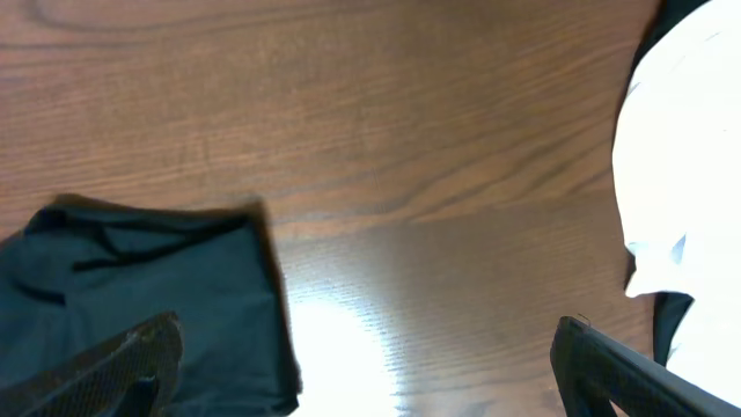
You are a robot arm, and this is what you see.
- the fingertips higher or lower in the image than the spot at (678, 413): higher
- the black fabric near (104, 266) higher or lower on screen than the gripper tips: higher
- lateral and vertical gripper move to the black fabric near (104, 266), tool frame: 23.9 cm to the left; 11.8 cm down
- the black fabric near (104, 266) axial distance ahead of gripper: 21.1 cm
